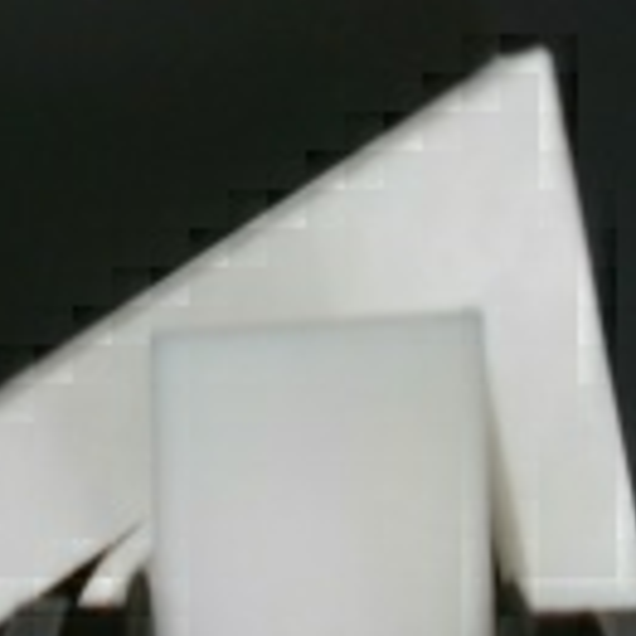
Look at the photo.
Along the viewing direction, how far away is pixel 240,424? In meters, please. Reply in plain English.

Its depth is about 0.086 metres.

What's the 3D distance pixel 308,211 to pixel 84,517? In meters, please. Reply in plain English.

roughly 0.052 metres

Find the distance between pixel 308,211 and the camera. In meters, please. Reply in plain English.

It's about 0.139 metres away.

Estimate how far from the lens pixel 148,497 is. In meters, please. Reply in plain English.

I'd estimate 0.140 metres.

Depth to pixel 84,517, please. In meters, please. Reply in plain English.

0.139 metres.

